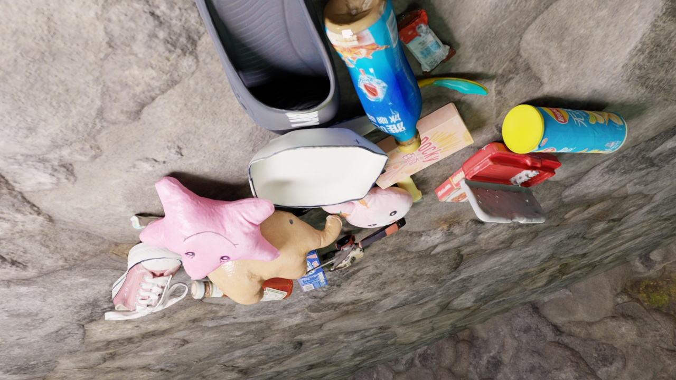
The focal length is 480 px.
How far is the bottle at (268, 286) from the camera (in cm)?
96.5
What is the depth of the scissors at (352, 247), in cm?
85.4
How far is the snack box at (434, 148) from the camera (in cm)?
70.7
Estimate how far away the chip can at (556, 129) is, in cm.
75.5
